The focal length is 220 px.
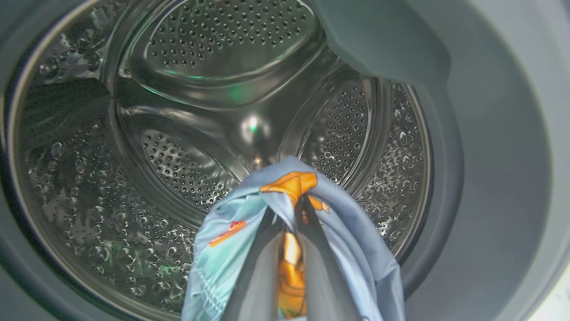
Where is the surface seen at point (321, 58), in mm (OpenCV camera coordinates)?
(56, -166, 317)

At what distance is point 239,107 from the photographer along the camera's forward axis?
343 millimetres

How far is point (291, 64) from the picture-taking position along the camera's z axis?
0.320 meters

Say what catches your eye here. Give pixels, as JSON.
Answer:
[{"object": "grey seal", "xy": [490, 134]}]

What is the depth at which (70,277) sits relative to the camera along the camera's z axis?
17.9 centimetres

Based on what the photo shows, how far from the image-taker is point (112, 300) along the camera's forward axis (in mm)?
201

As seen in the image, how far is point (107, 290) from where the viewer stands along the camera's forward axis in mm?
203

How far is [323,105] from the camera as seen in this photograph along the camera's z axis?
0.350m

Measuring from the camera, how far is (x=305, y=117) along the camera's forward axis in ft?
1.168

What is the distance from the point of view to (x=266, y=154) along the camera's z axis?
378mm
